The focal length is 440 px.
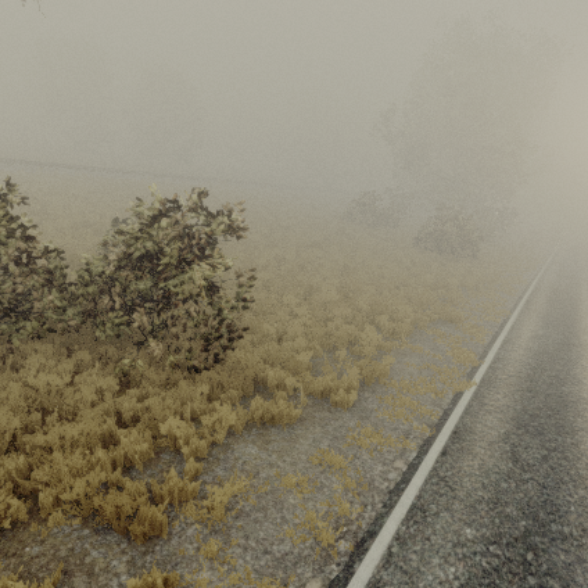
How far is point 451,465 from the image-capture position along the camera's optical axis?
24.4 ft

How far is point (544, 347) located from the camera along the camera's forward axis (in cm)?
1426

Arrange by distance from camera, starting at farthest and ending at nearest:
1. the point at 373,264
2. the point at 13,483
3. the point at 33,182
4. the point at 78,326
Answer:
the point at 33,182 → the point at 373,264 → the point at 78,326 → the point at 13,483

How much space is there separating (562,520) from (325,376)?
16.3 ft

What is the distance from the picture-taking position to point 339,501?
641 centimetres

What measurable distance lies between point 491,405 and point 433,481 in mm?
3605

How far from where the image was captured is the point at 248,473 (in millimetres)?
6735

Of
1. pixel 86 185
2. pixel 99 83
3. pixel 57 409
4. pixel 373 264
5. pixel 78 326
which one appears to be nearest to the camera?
pixel 57 409

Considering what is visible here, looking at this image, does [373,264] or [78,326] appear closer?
[78,326]

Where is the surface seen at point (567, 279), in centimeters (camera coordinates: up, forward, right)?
(92, 2851, 1782)

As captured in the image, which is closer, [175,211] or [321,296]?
[175,211]

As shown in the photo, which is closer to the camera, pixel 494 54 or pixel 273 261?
pixel 273 261

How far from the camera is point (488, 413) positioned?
939 centimetres

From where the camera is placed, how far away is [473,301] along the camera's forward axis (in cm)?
1954

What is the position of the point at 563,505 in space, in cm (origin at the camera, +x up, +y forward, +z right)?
(-331, 678, 422)

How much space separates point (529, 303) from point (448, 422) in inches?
553

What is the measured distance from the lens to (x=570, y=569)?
558 centimetres

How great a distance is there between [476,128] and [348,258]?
22111 mm

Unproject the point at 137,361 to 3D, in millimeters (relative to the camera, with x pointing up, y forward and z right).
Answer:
(-1314, 8643, -3016)
